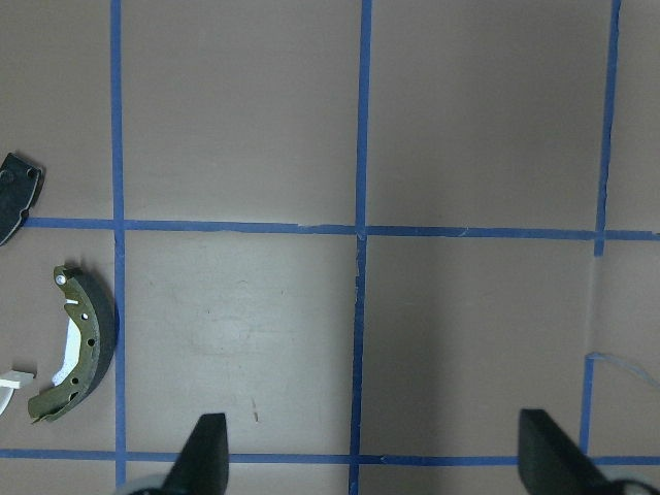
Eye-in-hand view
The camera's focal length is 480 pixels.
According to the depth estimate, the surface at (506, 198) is 480mm from the camera.
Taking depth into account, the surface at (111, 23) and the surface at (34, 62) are 84mm apart.
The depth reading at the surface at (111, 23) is 458mm.
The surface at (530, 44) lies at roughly 468mm from the camera.
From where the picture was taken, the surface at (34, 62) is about 459mm away.
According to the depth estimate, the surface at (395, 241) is 481mm from the camera.
